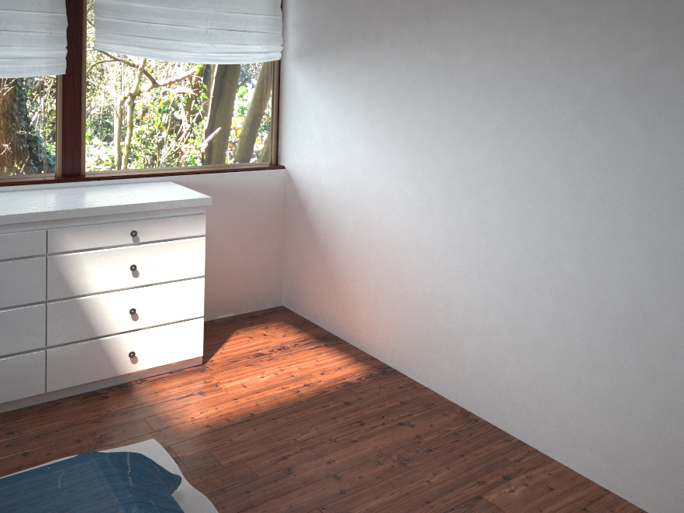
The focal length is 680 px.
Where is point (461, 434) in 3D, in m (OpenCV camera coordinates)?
(0.51, 0.75, 3.11)

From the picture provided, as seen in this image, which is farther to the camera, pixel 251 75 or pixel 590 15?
pixel 251 75

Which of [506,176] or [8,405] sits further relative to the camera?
[8,405]

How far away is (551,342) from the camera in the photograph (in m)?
2.85

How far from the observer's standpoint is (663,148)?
230 cm

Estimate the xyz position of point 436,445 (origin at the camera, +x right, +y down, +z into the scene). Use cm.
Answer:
(39, 77, 302)

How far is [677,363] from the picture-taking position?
242 centimetres

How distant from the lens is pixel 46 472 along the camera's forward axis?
7.32 feet

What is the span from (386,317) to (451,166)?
0.96m

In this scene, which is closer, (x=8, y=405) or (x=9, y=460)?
(x=9, y=460)

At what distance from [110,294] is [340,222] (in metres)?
1.31

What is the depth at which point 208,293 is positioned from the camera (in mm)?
4273

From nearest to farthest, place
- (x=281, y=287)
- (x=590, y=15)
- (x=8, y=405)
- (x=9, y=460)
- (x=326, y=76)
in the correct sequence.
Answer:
(x=590, y=15)
(x=9, y=460)
(x=8, y=405)
(x=326, y=76)
(x=281, y=287)

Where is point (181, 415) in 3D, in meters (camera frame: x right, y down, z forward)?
(-0.70, 0.68, 3.21)

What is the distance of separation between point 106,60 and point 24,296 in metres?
1.38

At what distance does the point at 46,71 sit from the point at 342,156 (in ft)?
5.38

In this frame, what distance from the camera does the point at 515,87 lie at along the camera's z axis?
278 centimetres

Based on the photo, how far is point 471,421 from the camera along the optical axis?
3.21 metres

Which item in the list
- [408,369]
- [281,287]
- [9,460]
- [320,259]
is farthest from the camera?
[281,287]

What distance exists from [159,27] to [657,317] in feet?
9.55

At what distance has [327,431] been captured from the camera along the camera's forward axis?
122 inches

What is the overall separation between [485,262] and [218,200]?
1.80m

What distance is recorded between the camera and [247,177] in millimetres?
4232
